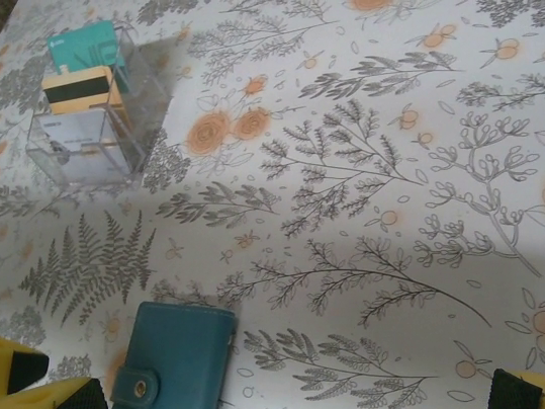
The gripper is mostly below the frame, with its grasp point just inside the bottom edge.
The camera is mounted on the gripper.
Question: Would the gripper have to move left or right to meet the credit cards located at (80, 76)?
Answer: left

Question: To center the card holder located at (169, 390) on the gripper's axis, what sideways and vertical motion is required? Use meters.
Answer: left 0.072 m; down 0.101 m

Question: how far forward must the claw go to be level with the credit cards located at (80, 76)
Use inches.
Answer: around 11.3 in

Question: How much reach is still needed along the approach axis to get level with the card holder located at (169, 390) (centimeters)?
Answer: around 10.0 cm

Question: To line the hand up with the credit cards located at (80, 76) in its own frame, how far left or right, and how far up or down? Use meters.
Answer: left 0.177 m; up 0.059 m

